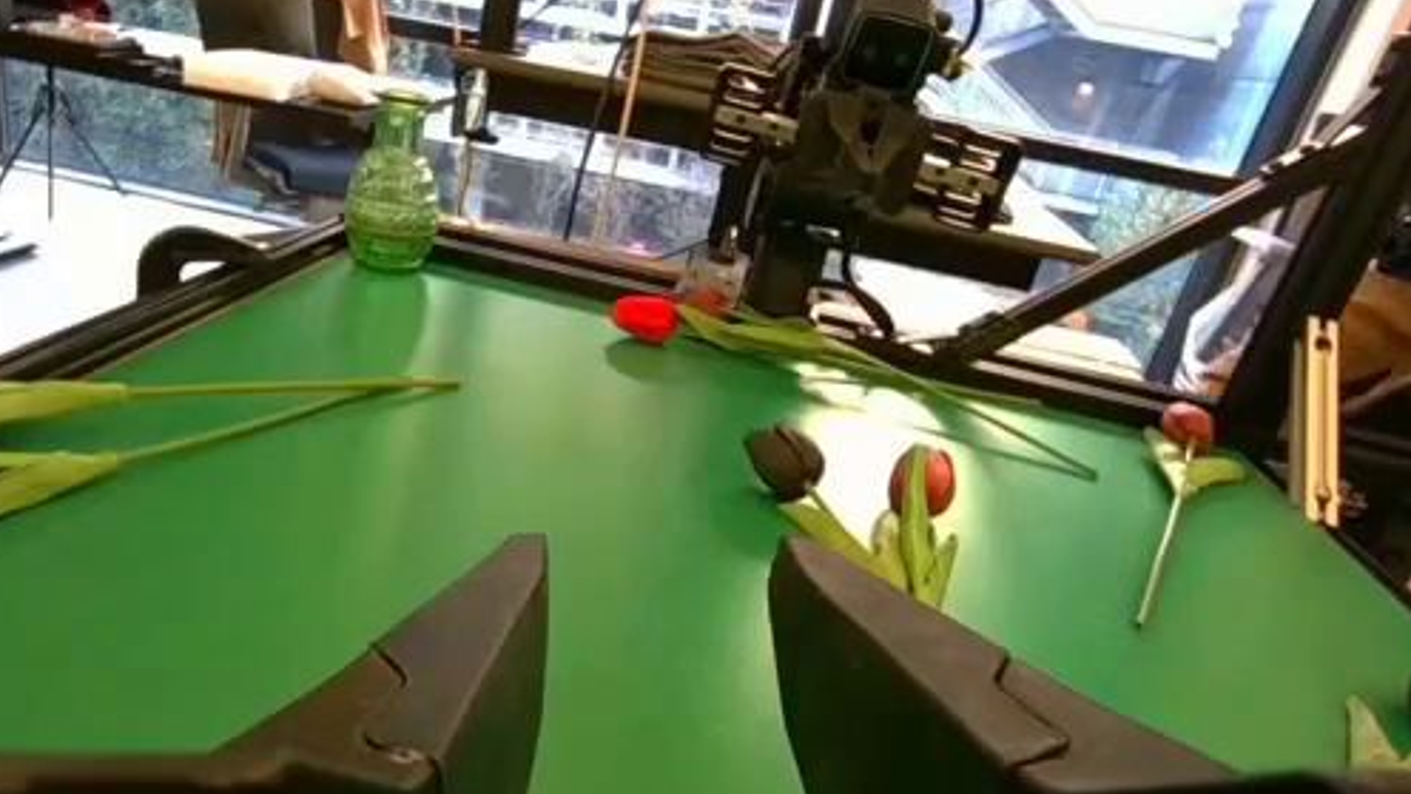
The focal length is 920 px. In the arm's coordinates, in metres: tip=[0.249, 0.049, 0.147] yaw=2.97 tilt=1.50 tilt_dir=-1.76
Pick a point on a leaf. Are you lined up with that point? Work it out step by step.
Leaf: at (32, 482)
Spot straight below the gripper: below the picture
Gap right in the picture ≈ -0.208 m
Gap up in the picture ≈ 0.232 m
Picture right, in the arm's axes = (cos(yaw), sin(yaw)) = (cos(2.97), sin(2.97)) = (-0.985, 0.171)
Picture up, in the arm's axes = (-sin(yaw), cos(yaw)) = (-0.171, -0.985)
Move = gap right * picture right + gap up * picture up = -0.208 * (-0.985, 0.171) + 0.232 * (-0.171, -0.985) = (0.165, -0.264) m
Goal = tip + move = (0.249, 0.049) + (0.165, -0.264) = (0.414, -0.215) m
Length of the move = sqrt(0.165^2 + (-0.264)^2) = 0.311 m
Lined up (within 0.02 m)? 0.311 >= 0.02, so no
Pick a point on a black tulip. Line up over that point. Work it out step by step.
Black tulip: at (783, 453)
Spot straight below the gripper: below the picture
Gap right in the picture ≈ 0.120 m
Gap up in the picture ≈ 0.342 m
Picture right, in the arm's axes = (cos(yaw), sin(yaw)) = (cos(2.97), sin(2.97)) = (-0.985, 0.171)
Picture up, in the arm's axes = (-sin(yaw), cos(yaw)) = (-0.171, -0.985)
Move = gap right * picture right + gap up * picture up = 0.120 * (-0.985, 0.171) + 0.342 * (-0.171, -0.985) = (-0.177, -0.316) m
Goal = tip + move = (0.249, 0.049) + (-0.177, -0.316) = (0.072, -0.267) m
Length of the move = sqrt((-0.177)^2 + (-0.316)^2) = 0.362 m
Already lined up (within 0.02 m)? 0.362 >= 0.02, so no
